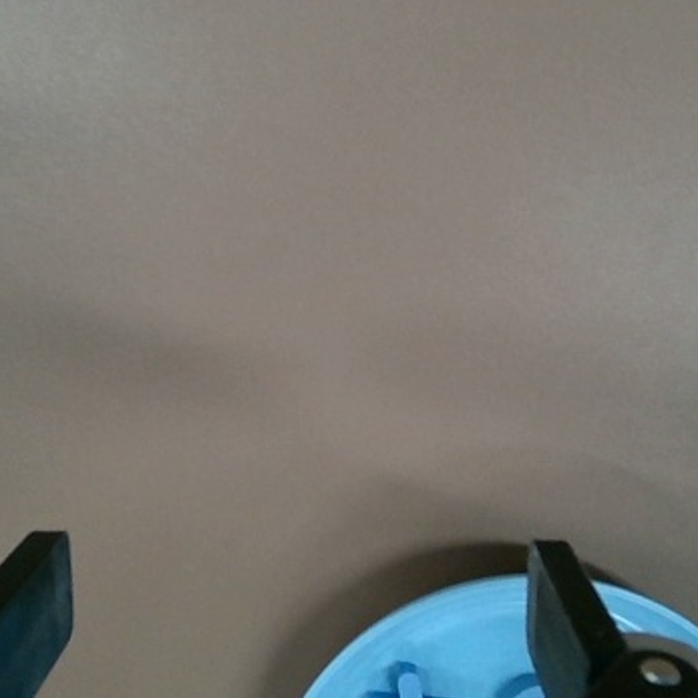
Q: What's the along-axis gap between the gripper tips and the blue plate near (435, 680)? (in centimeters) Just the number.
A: 13.1
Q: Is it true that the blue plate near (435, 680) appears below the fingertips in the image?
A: yes
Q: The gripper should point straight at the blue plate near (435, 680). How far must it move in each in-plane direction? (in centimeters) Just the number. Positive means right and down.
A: [4.4, 10.6]
